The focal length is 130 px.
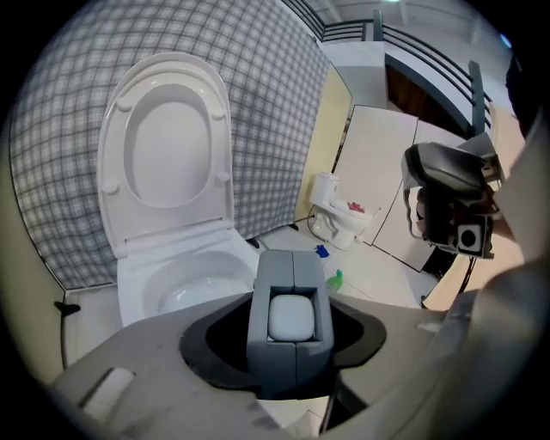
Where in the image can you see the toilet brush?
(292, 317)

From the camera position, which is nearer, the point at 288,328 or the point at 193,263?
the point at 288,328

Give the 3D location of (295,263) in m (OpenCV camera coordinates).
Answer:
(0.013, 0.031, 0.095)

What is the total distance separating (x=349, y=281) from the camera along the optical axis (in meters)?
0.875

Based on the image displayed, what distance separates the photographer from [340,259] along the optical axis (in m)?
1.100

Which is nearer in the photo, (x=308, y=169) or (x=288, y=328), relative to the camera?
(x=288, y=328)

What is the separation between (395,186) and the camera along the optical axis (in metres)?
1.203

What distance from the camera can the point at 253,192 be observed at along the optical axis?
2.745 ft

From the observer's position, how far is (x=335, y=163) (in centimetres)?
160.1

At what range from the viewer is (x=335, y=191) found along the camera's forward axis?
1.272 meters

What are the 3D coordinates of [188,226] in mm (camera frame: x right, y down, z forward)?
(-264, 12, 340)

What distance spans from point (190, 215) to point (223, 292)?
255mm

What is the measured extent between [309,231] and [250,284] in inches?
47.55

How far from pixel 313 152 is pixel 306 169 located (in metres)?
0.183

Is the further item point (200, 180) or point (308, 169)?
point (308, 169)

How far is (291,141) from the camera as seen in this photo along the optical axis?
0.860 meters

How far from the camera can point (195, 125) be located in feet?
0.939

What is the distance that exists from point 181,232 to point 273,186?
0.740 m
